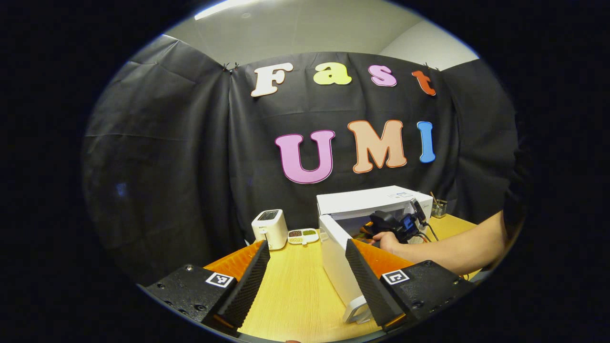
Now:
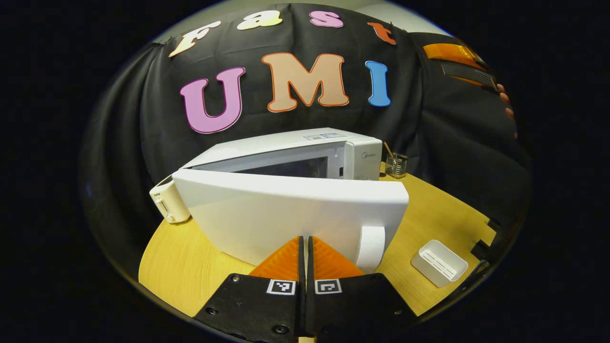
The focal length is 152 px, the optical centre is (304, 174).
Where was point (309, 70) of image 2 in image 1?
[380, 137]
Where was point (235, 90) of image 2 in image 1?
[327, 151]
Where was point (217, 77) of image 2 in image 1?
[311, 136]
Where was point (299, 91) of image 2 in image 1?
[374, 156]
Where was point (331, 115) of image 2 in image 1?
[395, 173]
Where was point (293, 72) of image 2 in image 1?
[370, 139]
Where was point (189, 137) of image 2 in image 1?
[282, 182]
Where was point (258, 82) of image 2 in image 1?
[344, 146]
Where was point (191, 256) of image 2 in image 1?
[296, 276]
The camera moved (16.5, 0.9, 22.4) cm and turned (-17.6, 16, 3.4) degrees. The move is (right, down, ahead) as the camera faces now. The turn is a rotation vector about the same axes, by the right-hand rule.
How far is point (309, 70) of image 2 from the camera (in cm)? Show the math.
In image 1: (380, 137)
Lens distortion: too large to triangulate
Estimated depth ≈ 48.2 cm
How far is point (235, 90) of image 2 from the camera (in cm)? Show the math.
In image 1: (327, 151)
Lens distortion: too large to triangulate
Estimated depth ≈ 46.2 cm
